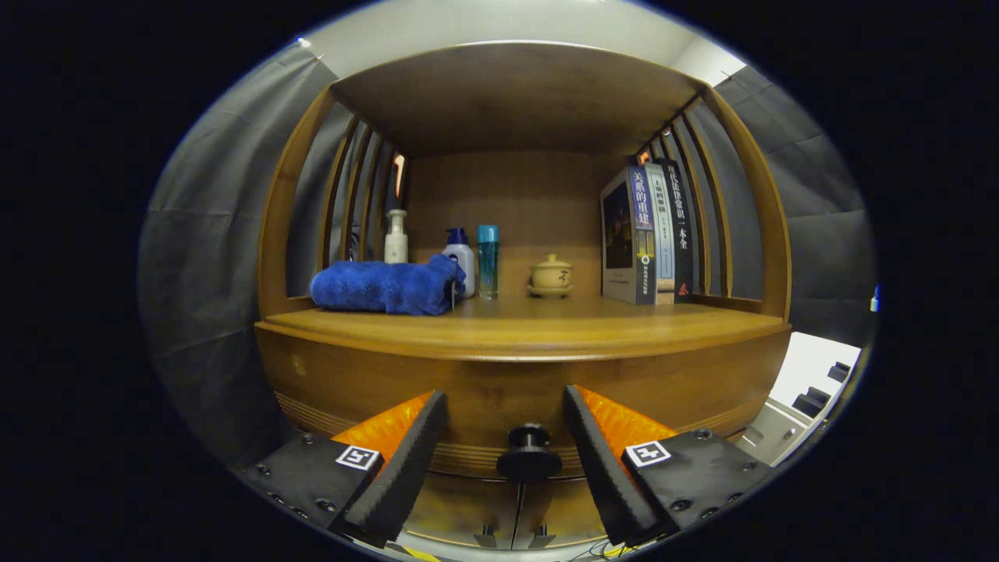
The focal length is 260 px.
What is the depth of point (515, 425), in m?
0.15
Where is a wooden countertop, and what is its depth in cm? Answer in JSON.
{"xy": [531, 328], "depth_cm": 21.2}
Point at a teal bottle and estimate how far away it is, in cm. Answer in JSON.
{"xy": [488, 261], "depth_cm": 45.8}
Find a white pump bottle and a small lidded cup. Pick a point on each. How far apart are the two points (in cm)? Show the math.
White pump bottle: pixel (396, 237), depth ≈ 44.7 cm
Small lidded cup: pixel (551, 276), depth ≈ 44.6 cm
Difference across the image ≈ 30.1 cm
Depth difference = 44.7 − 44.6 = 0.1 cm
Total distance = √(difference across the image² + depth difference²) = √(30.1² + 0.1²) = 30.1 cm
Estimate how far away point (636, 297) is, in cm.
34.9
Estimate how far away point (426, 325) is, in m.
0.21
